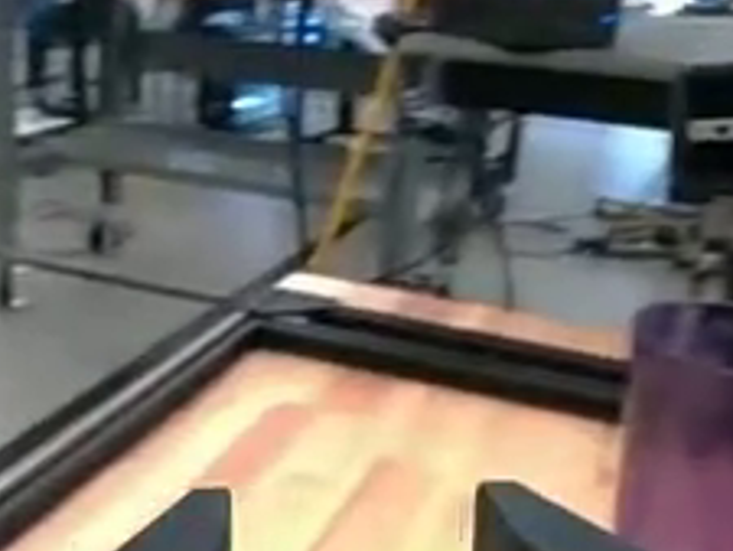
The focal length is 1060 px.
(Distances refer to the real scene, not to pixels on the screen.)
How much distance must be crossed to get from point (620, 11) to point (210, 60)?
2465 mm

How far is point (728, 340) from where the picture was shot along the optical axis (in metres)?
0.50

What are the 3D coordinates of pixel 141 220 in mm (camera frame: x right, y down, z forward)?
(-837, -201, 3866)

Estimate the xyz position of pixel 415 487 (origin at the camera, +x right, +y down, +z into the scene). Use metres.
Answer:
(0.028, 0.129, 0.639)

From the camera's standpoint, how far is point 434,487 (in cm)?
64.1

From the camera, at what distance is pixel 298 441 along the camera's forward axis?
680 mm

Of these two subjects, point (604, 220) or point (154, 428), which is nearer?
point (154, 428)

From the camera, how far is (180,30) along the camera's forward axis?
340.0 centimetres

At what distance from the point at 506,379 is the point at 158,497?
283 mm

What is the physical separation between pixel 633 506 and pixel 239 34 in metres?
3.12

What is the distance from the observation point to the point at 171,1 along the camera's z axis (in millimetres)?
3479

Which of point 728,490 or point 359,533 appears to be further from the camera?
point 359,533

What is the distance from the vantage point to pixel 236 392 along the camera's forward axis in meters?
0.74

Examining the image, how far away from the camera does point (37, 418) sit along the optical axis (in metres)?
2.38

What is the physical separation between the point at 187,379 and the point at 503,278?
9.623 feet

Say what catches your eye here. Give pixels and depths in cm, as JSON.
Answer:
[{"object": "cup", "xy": [718, 445], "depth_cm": 43.7}]

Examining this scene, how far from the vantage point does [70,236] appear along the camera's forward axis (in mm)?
3627

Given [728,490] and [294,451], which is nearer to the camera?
[728,490]
